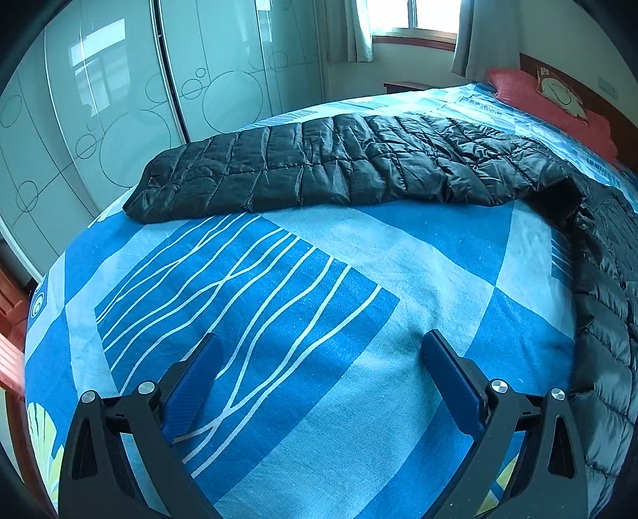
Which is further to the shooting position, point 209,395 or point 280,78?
point 280,78

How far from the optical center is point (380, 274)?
13.1 centimetres

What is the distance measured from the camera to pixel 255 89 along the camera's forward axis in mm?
1446

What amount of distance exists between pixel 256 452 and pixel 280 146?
0.235 metres

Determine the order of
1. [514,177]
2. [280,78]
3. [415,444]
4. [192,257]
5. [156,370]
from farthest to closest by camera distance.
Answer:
[280,78] → [514,177] → [192,257] → [156,370] → [415,444]

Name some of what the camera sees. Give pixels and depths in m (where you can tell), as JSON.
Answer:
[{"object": "curtained window", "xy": [414, 20]}, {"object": "blue patterned bed sheet", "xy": [358, 279], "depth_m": 0.129}, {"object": "red pillow", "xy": [533, 101]}, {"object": "black quilted jacket", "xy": [339, 168], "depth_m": 0.186}]

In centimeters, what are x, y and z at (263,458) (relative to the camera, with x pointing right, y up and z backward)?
(-2.3, -7.5, -7.3)

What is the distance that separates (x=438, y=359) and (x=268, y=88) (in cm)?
208.7

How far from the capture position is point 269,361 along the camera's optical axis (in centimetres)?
10.2

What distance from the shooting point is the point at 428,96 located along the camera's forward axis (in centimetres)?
52.4

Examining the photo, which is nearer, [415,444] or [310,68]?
[415,444]

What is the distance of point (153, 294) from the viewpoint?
128mm

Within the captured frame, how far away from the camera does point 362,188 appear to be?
0.169 m

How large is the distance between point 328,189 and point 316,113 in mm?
260

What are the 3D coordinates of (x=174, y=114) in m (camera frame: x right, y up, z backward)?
(-0.957, 0.993, -1.138)

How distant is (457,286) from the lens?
0.388ft

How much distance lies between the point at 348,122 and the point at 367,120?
0.103 ft

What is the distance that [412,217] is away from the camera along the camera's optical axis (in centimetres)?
16.2
